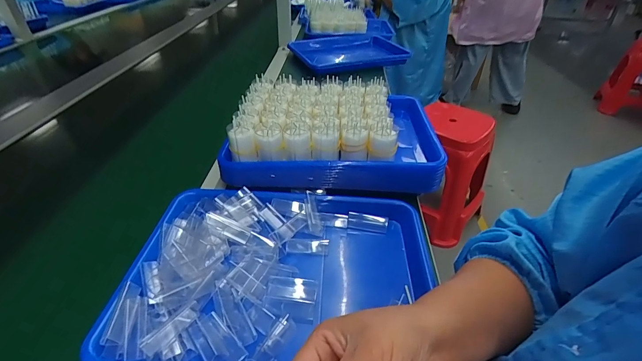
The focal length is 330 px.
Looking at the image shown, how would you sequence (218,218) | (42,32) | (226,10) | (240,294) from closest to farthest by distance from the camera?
1. (240,294)
2. (218,218)
3. (42,32)
4. (226,10)

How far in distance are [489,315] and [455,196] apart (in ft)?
3.560

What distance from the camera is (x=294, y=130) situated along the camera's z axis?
0.471 m

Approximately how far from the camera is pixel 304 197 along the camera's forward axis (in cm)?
46.3

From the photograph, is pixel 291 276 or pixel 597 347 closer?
pixel 597 347

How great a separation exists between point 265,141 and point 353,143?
12.4 centimetres

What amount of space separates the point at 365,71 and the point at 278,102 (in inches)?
20.03

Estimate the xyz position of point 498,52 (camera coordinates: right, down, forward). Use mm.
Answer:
(1112, -802, 2092)

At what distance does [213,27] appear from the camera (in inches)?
95.21

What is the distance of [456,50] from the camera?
7.016 feet

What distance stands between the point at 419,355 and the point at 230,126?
0.377 m

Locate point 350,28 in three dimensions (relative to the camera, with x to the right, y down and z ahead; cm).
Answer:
(10.4, -53.7, 118.4)

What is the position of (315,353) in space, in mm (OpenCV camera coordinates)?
(-3, 116, 224)

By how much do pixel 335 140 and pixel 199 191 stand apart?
20.6 cm

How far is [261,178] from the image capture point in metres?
0.482

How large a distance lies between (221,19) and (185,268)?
2.509 meters

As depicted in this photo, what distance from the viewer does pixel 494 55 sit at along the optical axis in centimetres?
208.9

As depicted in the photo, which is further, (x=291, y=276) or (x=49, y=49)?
(x=49, y=49)

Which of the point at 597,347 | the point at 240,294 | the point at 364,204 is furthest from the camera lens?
the point at 364,204

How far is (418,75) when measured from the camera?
1742 mm

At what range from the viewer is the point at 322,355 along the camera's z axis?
0.736 feet

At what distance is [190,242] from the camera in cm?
37.9

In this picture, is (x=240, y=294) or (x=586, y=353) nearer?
(x=586, y=353)
